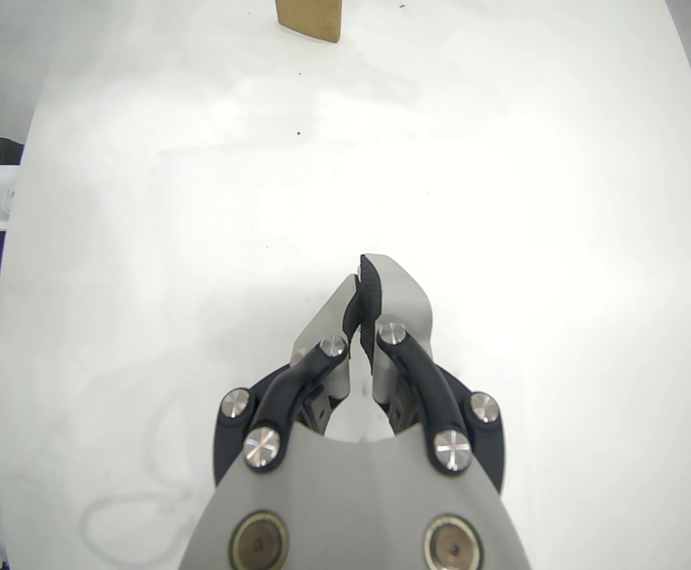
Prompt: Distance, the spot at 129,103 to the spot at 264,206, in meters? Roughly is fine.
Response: Around 0.12 m.

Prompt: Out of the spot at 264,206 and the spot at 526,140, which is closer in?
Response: Closer: the spot at 264,206

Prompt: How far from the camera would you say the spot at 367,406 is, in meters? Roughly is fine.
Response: The camera is 0.14 m from the spot at 367,406.

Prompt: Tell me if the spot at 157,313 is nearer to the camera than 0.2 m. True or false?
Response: true

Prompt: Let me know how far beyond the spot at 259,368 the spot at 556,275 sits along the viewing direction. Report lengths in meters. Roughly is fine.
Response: The spot at 556,275 is 0.03 m farther back.

